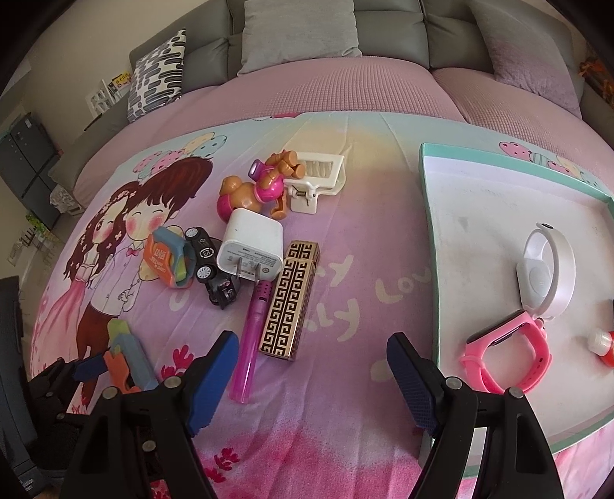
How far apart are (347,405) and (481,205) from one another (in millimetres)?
183

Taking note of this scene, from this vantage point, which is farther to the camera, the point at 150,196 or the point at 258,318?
the point at 150,196

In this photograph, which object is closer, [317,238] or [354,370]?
[354,370]

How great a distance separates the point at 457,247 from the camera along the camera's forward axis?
0.478 feet

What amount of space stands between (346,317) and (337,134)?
21.1 centimetres

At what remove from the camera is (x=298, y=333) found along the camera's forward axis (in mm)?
138

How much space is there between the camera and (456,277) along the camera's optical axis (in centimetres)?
13.4

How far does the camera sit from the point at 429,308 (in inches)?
5.18

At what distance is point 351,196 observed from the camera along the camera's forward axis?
0.196 meters

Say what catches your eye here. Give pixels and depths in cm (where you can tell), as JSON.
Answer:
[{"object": "white charger", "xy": [250, 244], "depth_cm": 14.3}, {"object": "pink lighter", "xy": [248, 345], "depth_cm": 13.0}, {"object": "white clip", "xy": [314, 178], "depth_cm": 18.5}, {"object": "pink watch", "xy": [508, 352], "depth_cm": 9.7}, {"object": "white band", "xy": [547, 267]}, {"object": "gold-patterned box", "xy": [289, 302], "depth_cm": 14.3}]

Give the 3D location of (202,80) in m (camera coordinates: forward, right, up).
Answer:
(0.789, -0.457, 0.757)

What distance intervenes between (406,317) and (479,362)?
0.054m

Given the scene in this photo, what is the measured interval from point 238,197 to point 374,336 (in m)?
0.139

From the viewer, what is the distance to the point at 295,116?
315 millimetres

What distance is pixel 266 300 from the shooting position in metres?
0.147

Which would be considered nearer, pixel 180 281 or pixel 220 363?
pixel 220 363

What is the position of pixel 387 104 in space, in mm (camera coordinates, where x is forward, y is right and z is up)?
(319, 128, 237)

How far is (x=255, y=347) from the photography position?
131 mm
